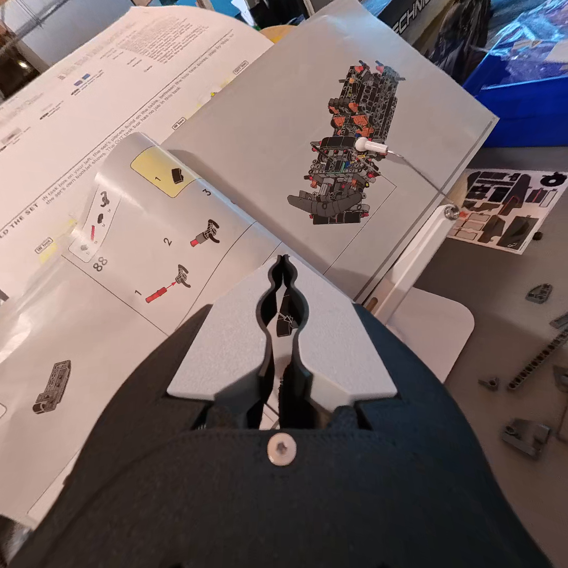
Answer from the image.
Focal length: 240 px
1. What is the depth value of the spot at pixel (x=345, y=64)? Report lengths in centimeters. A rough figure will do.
21cm
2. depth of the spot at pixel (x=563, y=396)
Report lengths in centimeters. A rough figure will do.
22cm
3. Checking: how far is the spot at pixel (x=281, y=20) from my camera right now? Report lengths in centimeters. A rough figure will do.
262cm
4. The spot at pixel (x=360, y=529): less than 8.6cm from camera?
Yes
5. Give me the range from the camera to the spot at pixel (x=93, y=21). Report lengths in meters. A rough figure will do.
4.93m
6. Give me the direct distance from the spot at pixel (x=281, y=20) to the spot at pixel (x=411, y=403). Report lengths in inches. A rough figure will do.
153in
